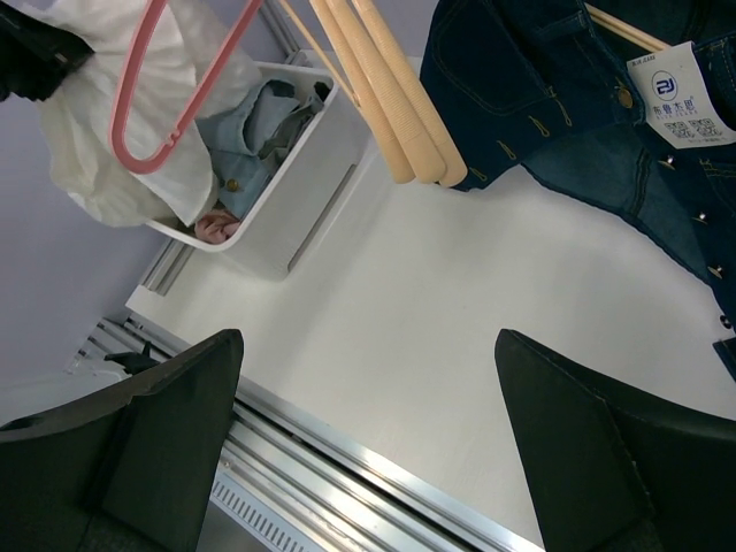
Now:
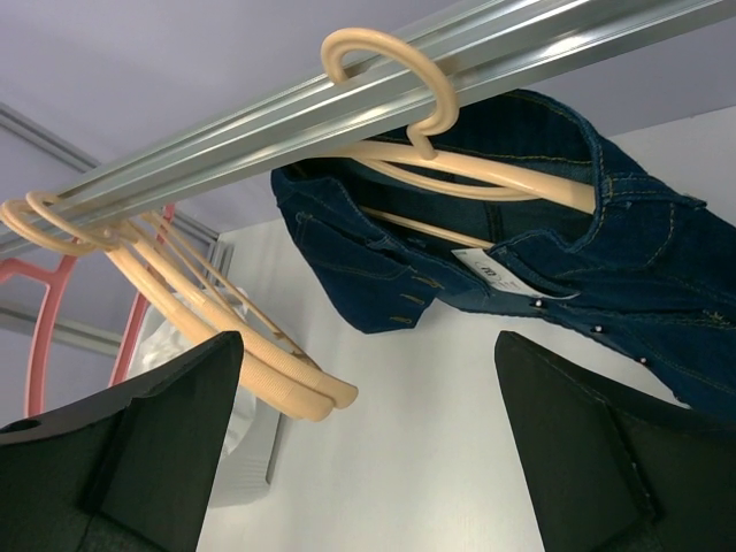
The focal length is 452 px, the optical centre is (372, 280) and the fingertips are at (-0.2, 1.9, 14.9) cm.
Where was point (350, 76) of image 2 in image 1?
out of view
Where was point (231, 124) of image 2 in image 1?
out of view
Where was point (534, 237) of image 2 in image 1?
out of view
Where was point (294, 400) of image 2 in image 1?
[416, 149]
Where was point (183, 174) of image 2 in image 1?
out of view
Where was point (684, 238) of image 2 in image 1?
out of view
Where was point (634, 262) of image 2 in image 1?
out of view
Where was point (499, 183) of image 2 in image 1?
out of view
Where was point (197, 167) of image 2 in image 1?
out of view
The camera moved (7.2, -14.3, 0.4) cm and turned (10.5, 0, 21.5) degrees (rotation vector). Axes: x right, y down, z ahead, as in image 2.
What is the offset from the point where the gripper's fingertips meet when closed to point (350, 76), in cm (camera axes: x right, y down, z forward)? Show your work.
Match in image 1: out of view, so can't triangulate
Estimated depth: about 20.8 cm
Right of the camera = (x - centre x) * depth / focal length = (350 - 372) * 20.8 / 452 = -1.0 cm
Down from the camera = (y - centre y) * depth / focal length = (76 - 280) * 20.8 / 452 = -9.4 cm
Offset = (right, down, depth) - fingertips = (-1.0, -9.4, 20.8) - (-0.2, 1.9, 14.9) = (-0.8, -11.3, 5.9) cm
Between the fingers? no
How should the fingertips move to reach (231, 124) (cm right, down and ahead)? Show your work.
Match in image 1: out of view, so can't triangulate
Estimated depth: about 25.3 cm
Right of the camera = (x - centre x) * depth / focal length = (231 - 372) * 25.3 / 452 = -7.9 cm
Down from the camera = (y - centre y) * depth / focal length = (124 - 280) * 25.3 / 452 = -8.7 cm
Offset = (right, down, depth) - fingertips = (-7.9, -8.7, 25.3) - (-0.2, 1.9, 14.9) = (-7.7, -10.6, 10.4) cm
Between the fingers? no
